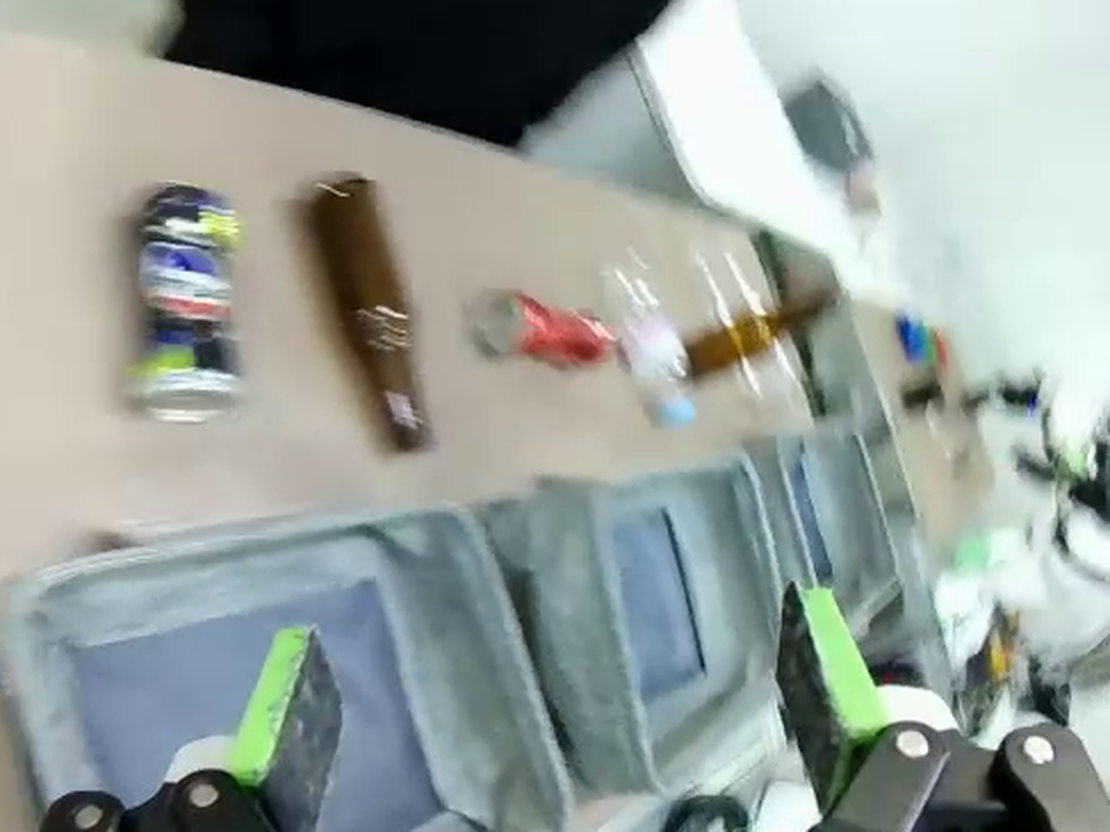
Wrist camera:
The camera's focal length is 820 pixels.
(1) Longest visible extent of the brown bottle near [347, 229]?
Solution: Around 7.6 inches
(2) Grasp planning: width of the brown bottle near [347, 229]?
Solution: Around 1.8 inches
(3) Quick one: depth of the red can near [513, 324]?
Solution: Around 25.5 inches
